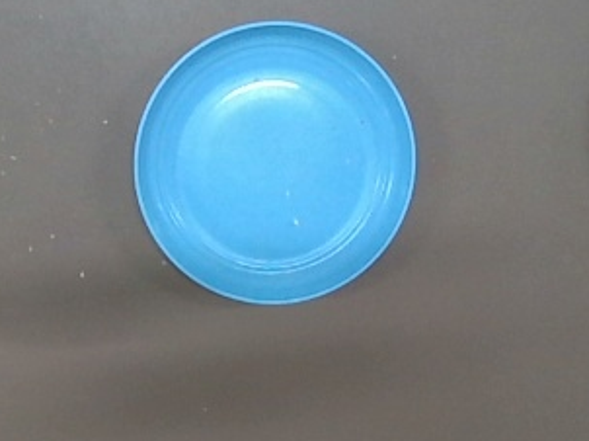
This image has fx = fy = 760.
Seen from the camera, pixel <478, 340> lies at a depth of 60.2cm.
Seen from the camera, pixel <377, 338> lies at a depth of 59.1cm.
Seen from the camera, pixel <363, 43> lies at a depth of 55.5cm.
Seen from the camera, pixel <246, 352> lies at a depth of 58.0cm.
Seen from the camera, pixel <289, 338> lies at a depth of 58.2cm.
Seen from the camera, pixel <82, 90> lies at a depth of 53.4cm.
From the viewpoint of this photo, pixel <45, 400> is 56.6cm away.
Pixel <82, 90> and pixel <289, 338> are 24.1cm apart.
